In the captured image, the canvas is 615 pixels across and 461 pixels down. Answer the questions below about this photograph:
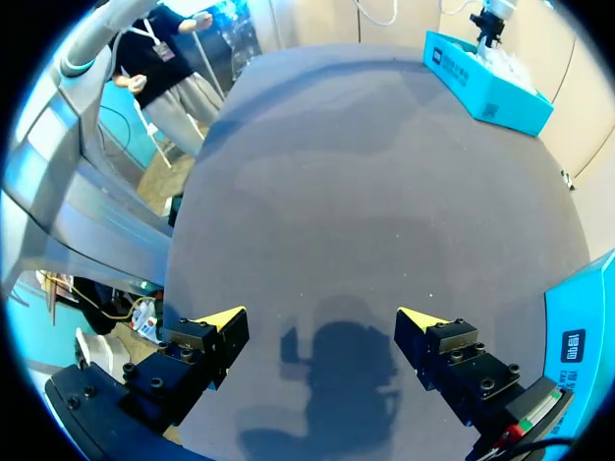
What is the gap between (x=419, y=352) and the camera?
71mm

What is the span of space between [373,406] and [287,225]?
0.265 m

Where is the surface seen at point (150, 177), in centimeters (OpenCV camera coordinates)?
(-167.8, -57.0, 168.6)

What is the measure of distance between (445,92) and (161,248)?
972 mm

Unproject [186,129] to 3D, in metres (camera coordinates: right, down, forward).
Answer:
(-0.715, -0.588, 0.949)

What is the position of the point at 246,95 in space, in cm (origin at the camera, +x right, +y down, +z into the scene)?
(-17.8, -37.5, 47.2)

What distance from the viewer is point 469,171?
26.7 cm

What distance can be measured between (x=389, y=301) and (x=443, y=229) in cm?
12.6

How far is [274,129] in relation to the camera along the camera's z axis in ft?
1.232

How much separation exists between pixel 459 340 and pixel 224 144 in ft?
1.534

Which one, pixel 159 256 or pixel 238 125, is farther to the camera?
pixel 159 256

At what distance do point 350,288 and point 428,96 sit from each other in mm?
484

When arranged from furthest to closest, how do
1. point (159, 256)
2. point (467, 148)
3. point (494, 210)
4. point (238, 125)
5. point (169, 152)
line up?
point (169, 152)
point (159, 256)
point (238, 125)
point (467, 148)
point (494, 210)

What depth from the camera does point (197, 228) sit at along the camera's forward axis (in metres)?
0.312

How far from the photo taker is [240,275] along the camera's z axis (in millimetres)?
266

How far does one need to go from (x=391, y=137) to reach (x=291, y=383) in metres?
0.408

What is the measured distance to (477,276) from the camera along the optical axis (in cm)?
20.4

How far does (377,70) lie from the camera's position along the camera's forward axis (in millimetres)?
440

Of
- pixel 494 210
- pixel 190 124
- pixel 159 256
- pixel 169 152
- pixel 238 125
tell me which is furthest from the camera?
pixel 169 152

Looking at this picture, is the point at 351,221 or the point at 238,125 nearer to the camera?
the point at 351,221

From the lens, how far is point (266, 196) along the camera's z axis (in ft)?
1.018

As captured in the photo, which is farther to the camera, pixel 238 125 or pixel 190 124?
pixel 190 124

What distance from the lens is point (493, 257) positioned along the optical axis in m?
0.207
